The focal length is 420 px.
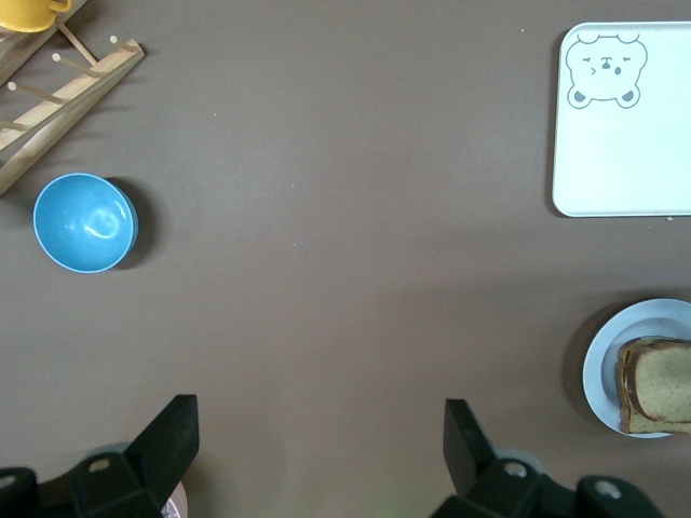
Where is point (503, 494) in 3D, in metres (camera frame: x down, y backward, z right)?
(0.053, -0.095, 0.035)

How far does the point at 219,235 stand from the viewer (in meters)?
0.618

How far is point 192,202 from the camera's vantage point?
2.002 feet

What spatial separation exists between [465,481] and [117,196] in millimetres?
602

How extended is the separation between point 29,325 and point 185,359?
0.241m

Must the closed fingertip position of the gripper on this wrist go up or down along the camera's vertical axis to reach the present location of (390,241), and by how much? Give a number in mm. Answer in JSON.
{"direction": "up", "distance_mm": 96}

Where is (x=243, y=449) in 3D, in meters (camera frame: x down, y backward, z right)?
(0.297, -0.666, -0.169)

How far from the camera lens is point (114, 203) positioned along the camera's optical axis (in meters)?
0.589

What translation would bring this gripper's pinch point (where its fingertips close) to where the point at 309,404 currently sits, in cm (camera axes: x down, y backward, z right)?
(15.8, -49.2, -5.2)

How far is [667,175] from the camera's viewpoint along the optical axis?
61.1cm

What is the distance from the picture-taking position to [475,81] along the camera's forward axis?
592 millimetres

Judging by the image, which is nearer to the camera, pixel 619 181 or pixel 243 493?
pixel 619 181

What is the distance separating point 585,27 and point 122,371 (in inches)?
33.34

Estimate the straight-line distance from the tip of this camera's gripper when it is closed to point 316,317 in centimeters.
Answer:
47.5

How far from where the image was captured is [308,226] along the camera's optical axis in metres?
0.618

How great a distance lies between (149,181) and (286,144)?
20.7 cm

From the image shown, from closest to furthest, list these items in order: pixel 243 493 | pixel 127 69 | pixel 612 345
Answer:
pixel 127 69, pixel 612 345, pixel 243 493

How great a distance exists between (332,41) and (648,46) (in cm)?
44.6

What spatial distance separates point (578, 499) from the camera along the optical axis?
9.8 cm

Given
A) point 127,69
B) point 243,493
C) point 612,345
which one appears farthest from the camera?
point 243,493

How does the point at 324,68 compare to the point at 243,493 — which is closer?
the point at 324,68

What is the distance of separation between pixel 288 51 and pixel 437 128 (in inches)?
9.32

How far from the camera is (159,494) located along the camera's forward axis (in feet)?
0.409

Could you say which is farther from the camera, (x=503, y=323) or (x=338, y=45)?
(x=503, y=323)

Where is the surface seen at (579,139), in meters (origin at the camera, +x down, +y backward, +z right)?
(-0.180, -0.603, 0.335)

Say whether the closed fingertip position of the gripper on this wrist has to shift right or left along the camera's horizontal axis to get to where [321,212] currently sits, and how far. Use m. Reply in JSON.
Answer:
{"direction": "left", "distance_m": 0.030}

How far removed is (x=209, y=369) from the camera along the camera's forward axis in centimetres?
64.6
